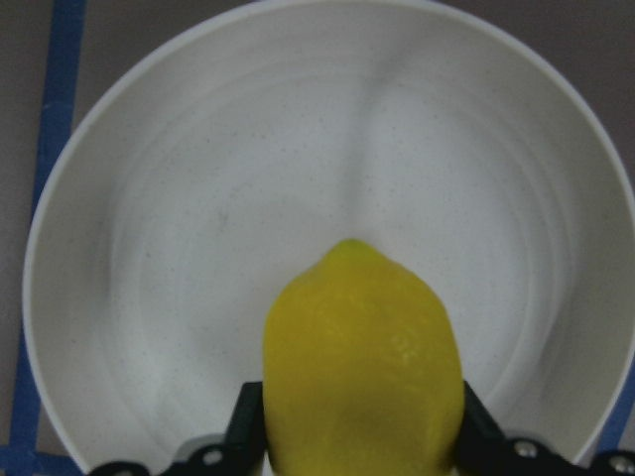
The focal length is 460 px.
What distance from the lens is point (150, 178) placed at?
0.151m

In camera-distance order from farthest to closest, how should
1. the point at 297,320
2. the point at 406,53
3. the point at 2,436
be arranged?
the point at 2,436, the point at 406,53, the point at 297,320

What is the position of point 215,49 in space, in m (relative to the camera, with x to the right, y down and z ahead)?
(-0.031, -0.053, 0.131)

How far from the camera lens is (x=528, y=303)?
17.2 centimetres

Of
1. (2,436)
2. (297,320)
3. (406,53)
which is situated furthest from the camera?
(2,436)

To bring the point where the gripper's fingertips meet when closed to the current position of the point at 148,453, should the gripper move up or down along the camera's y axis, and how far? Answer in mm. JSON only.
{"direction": "down", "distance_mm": 18}

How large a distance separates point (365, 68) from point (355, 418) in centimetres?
10.5

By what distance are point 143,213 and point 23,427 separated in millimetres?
99

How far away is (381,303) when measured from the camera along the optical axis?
0.385ft

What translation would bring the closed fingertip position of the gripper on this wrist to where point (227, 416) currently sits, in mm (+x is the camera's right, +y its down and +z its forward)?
(-47, 9, 15)

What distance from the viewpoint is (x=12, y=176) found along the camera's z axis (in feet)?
0.506

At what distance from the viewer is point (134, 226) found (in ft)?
0.508

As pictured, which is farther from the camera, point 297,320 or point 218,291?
point 218,291

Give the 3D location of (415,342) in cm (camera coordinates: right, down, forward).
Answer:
(2.3, 2.7, 11.4)

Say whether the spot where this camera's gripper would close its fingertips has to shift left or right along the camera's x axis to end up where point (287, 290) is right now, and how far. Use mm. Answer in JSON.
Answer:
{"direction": "left", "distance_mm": 21}

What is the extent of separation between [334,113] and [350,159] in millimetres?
16

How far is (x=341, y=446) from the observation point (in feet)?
0.372

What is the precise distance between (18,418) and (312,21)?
17.8 cm

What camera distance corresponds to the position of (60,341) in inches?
5.77

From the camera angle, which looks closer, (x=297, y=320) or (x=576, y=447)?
(x=297, y=320)

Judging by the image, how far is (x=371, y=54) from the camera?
0.476ft

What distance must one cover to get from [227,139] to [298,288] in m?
0.057

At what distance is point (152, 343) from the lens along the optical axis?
6.50 inches

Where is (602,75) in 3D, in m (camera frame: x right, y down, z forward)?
(0.099, -0.056, 0.161)

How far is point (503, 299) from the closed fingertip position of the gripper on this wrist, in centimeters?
6.8

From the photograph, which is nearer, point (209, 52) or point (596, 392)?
point (209, 52)

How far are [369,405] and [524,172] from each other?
0.098 metres
